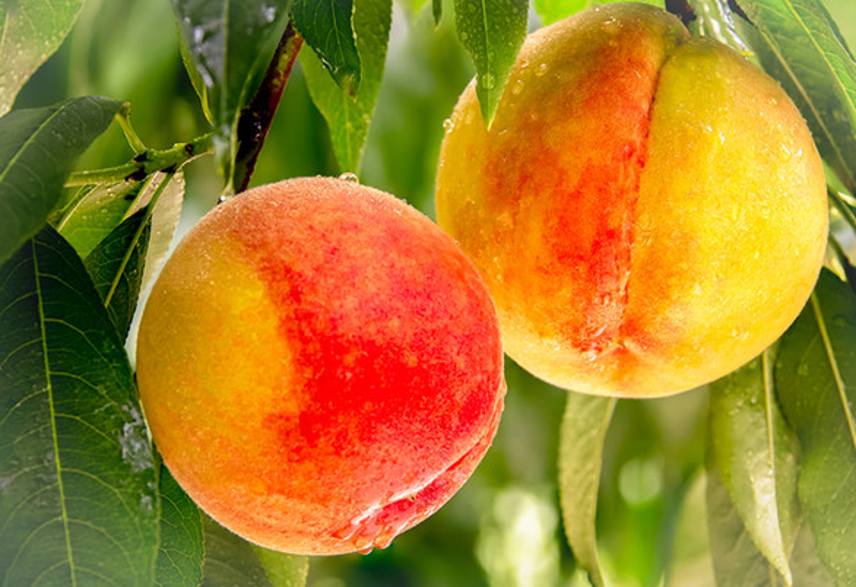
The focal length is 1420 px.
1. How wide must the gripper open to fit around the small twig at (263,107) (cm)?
I'd put it at 0.6 cm.
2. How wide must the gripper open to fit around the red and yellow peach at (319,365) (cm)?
I'd put it at 6.6 cm.
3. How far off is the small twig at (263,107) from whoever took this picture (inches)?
I'd say 11.3 in.
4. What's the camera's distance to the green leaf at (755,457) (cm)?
Its depth is about 35.3 cm.
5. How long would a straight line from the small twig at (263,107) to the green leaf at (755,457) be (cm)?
I get 15.4 cm.
